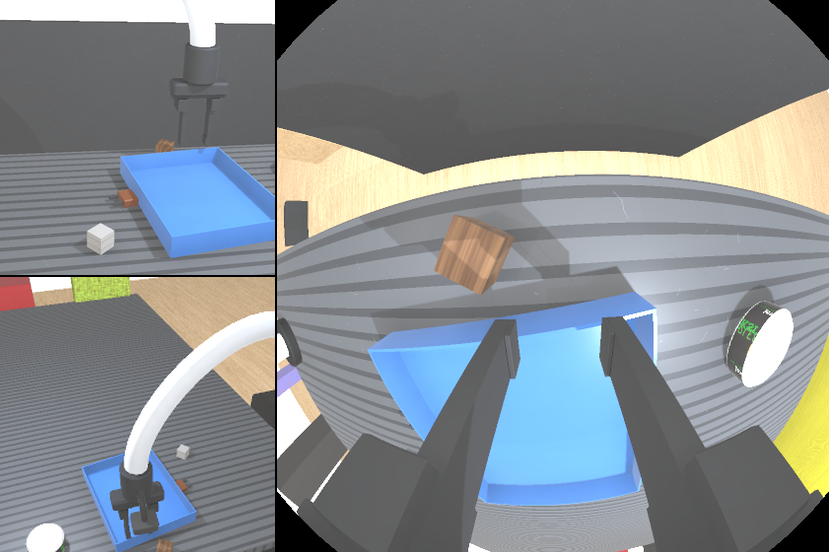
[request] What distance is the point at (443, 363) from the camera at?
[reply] 6.1 inches
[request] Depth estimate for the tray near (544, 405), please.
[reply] 6.4 inches
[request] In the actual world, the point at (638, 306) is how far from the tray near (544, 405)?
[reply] 4.6 inches
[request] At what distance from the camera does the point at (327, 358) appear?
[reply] 6.6 inches
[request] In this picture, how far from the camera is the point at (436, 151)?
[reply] 22.6 inches
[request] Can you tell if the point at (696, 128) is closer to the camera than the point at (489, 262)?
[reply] No
